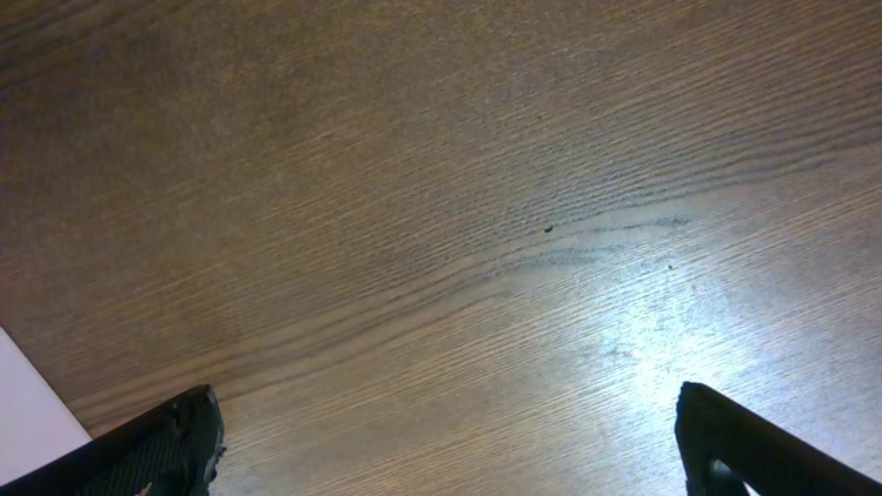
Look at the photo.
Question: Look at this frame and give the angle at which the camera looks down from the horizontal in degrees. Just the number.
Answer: 73

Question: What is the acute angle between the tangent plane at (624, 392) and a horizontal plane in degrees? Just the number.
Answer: 0

